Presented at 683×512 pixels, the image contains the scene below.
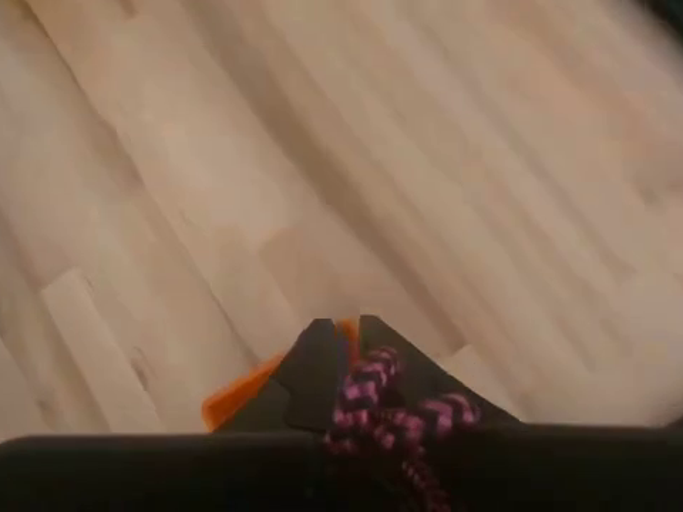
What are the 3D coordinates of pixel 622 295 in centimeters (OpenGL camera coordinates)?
(19.6, -2.8, -34.2)

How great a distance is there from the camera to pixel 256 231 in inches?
14.53

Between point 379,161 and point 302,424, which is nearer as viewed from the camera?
point 302,424

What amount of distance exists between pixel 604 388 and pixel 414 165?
207 millimetres

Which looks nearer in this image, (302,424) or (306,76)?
(302,424)

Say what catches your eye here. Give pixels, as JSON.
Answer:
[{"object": "braided cable", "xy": [377, 387]}]

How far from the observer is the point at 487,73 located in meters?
0.367

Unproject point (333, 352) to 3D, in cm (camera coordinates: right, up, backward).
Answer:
(-0.2, -1.9, -8.9)

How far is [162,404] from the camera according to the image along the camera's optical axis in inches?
14.17

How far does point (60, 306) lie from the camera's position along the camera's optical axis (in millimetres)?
376

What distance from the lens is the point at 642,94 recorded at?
0.355 metres

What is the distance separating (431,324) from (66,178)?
336 millimetres

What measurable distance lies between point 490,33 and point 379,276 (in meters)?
0.208

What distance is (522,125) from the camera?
0.360m

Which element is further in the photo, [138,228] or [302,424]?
[138,228]

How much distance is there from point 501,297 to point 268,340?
0.583 ft

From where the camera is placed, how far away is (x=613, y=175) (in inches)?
13.80

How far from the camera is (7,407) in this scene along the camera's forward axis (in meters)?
0.370
